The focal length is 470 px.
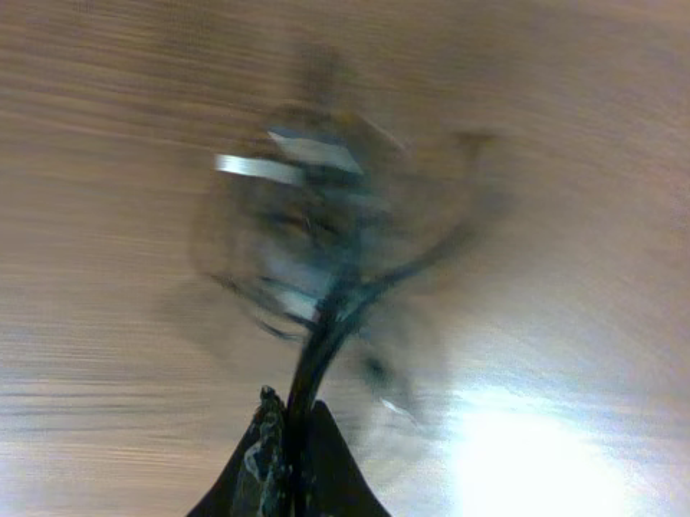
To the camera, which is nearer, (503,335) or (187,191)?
(187,191)

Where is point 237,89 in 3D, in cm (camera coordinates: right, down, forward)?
(-5.8, -9.1, 24.8)

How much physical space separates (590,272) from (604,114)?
0.098 metres

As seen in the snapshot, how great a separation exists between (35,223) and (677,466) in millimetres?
453

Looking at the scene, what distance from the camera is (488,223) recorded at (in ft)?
0.960

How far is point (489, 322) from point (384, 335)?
6.9 centimetres

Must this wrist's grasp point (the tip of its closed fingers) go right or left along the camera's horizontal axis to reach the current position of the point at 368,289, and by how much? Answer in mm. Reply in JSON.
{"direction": "right", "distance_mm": 23}

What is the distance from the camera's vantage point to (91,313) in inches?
9.72

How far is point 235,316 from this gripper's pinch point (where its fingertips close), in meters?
0.179

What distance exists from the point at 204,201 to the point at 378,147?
0.103 m

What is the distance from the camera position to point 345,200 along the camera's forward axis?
27.0cm

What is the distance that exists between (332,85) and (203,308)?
0.145 m

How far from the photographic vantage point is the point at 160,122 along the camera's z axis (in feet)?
0.791

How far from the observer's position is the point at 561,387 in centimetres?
32.2

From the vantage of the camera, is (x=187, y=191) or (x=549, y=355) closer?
(x=187, y=191)

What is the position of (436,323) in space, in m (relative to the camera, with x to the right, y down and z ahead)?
(0.056, 0.040, 0.294)

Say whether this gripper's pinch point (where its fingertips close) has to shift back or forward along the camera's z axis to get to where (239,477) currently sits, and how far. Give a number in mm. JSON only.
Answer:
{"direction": "back", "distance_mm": 31}

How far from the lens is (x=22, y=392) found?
0.244 meters

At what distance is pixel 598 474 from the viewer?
34.0 cm

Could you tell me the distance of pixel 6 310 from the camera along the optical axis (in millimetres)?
237

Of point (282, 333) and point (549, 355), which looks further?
point (549, 355)

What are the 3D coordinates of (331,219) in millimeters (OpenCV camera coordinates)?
(-8, -23, 270)

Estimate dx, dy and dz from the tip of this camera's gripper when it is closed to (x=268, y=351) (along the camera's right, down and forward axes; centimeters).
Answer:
(-3.6, 2.1, 17.8)

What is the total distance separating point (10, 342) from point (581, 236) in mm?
345

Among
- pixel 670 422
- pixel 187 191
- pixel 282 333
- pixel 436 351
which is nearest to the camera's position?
pixel 187 191

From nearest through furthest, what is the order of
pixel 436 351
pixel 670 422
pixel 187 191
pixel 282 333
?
pixel 187 191
pixel 282 333
pixel 436 351
pixel 670 422

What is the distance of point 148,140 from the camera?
24.1 cm
